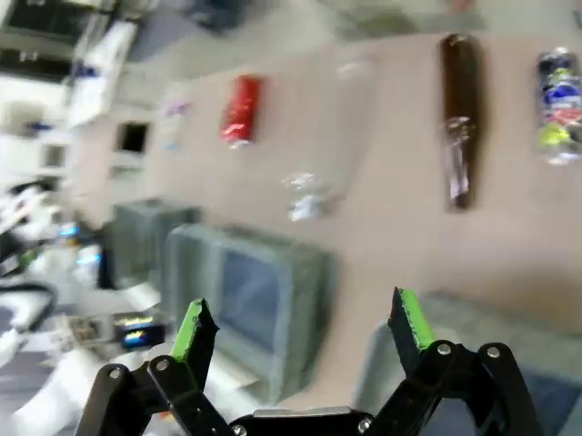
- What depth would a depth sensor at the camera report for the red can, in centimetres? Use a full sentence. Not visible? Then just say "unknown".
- Measured from the camera, the red can is 55.7 cm away.
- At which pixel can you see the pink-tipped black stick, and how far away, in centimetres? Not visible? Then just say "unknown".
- unknown
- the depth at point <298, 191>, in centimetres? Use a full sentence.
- From the look of it, point <298, 191> is 50.4 cm from the camera.
